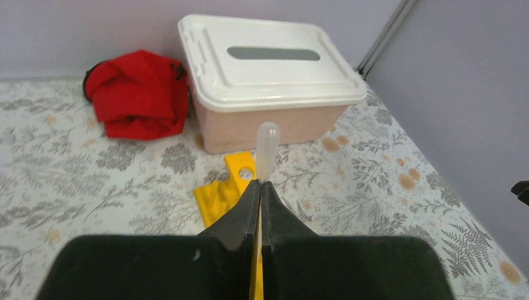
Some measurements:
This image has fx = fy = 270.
In the photo, the white lid appears, relative to the floral-print table cover at pixel (87,184), more to the right.
Seen from the camera, the offset of the cloth at pixel (135,87) from the white lid at pixel (291,72) is 26.2cm left, 1.6cm down and 2.7cm forward.
Toward the cloth at pixel (135,87), the floral-print table cover at pixel (87,184) must move in the image in this vertical direction: up.
